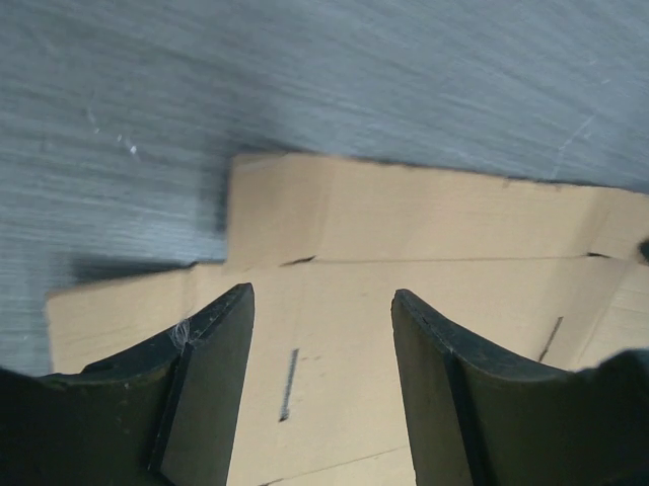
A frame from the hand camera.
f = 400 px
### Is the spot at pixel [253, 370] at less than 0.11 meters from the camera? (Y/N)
N.

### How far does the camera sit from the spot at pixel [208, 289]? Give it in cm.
Roughly 20.6 centimeters.

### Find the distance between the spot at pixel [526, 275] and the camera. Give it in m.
Roughly 0.313 meters.

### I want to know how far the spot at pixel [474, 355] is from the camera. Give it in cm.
Roughly 8.2 centimeters.

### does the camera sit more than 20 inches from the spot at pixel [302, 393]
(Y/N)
N.

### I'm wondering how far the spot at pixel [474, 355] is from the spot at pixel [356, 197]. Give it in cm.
Roughly 14.7 centimeters.

